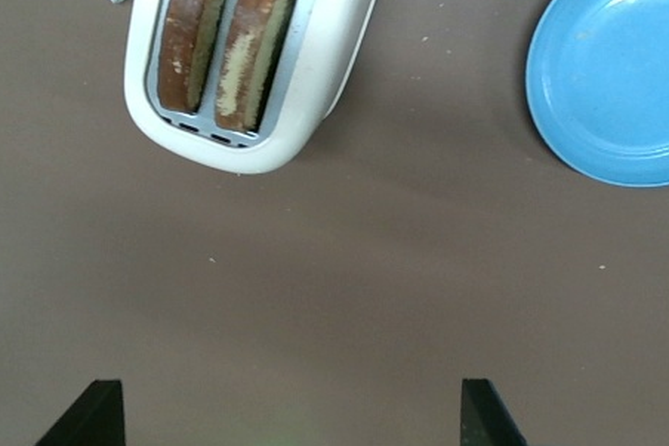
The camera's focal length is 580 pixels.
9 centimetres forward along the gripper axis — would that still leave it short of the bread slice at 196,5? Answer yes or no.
yes

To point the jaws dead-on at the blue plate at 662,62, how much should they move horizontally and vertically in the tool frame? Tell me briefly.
Go 28 centimetres to the right and 12 centimetres up.

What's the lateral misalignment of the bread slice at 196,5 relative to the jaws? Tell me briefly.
Best guess: 6 centimetres to the left.

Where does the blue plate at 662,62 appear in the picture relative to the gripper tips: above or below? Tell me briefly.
In the picture, the blue plate at 662,62 is above the gripper tips.

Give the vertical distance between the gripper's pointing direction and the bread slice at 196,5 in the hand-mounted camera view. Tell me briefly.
I'd say 14 centimetres up.

